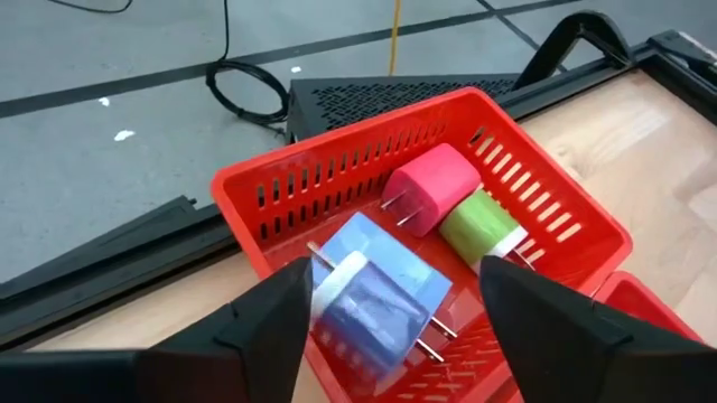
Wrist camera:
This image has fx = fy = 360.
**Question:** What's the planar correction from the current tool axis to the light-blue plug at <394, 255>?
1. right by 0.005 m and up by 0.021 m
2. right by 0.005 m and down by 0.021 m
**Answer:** 2. right by 0.005 m and down by 0.021 m

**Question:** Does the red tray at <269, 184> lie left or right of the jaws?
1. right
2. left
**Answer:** 2. left

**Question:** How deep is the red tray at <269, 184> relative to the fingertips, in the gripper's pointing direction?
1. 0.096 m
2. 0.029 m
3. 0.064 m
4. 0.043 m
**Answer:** 4. 0.043 m

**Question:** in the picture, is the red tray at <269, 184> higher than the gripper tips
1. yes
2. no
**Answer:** 1. yes

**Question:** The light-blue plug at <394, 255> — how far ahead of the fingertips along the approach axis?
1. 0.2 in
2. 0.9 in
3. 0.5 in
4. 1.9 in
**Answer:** 4. 1.9 in

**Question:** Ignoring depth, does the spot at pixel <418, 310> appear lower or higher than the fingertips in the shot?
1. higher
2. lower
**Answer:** 2. lower

